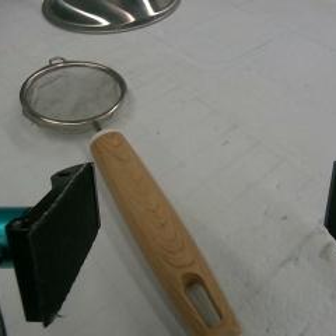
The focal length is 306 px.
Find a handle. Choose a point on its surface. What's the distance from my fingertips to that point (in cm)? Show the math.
Where the fingertips would meet: at (204, 185), depth: about 11.2 cm
Handle: at (154, 224), depth: about 13.9 cm
Ahead = object depth - fingertip depth = 13.9 - 11.2 = 2.7 cm
Right of the fingertips: about -2.0 cm
Down from the fingertips: about 2.0 cm
Straight-line distance = sqrt(ahead^2 + right^2 + down^2) = sqrt(2.7^2 + (-2.0)^2 + 2.0^2) = 3.9 cm
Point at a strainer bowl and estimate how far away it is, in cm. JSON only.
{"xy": [73, 91], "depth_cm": 22.7}
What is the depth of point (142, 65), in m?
0.251
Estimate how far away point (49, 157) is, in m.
0.190
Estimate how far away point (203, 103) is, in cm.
21.9
